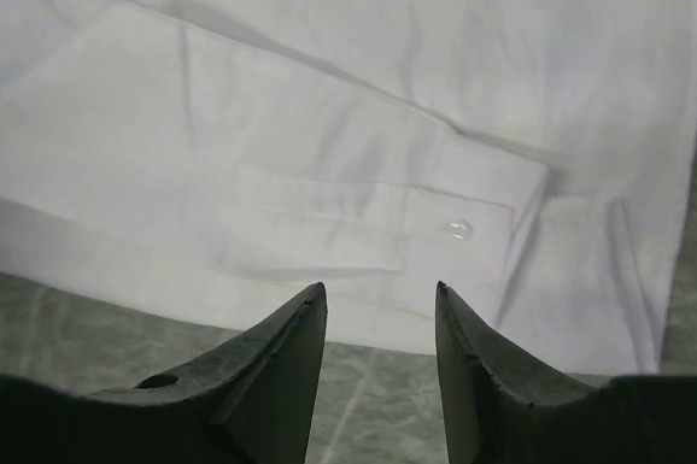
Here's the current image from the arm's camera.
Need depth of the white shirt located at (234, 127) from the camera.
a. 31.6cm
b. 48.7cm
a
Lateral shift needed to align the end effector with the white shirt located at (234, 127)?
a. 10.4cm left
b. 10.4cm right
a
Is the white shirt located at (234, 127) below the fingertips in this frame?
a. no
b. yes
a
